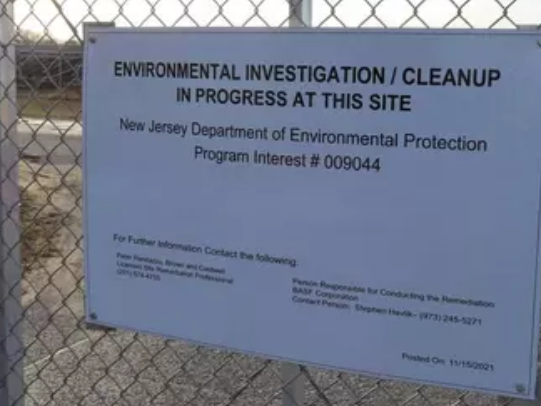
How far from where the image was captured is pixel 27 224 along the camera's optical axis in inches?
365

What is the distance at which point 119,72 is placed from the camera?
1.81 m

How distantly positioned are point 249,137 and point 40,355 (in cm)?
377

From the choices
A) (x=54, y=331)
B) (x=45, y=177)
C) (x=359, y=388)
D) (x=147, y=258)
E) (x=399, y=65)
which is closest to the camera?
(x=399, y=65)

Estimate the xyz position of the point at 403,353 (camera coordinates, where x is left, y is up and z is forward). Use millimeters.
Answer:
(-273, -307, 1602)

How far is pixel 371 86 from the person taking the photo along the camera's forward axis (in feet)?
5.01

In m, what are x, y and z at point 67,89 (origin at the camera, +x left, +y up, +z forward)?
(0.60, 0.34, 2.36)

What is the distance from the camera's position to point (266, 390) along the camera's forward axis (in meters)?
4.45

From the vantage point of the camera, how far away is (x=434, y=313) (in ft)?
5.13

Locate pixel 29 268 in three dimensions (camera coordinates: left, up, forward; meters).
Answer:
(2.24, -0.60, 7.45)

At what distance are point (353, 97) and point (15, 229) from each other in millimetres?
1115

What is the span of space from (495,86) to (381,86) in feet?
0.72

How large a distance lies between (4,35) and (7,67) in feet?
0.27

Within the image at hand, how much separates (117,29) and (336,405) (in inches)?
114

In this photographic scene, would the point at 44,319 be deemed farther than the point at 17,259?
Yes

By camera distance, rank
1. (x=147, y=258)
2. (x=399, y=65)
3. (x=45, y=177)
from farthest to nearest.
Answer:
(x=45, y=177)
(x=147, y=258)
(x=399, y=65)

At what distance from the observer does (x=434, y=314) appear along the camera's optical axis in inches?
61.6

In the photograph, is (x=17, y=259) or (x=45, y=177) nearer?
(x=17, y=259)

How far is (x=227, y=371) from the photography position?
4.74 metres

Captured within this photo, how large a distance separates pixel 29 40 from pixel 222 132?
2.95ft

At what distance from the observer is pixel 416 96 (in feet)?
4.89

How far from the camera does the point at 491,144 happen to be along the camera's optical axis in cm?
145

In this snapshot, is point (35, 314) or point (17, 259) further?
point (35, 314)
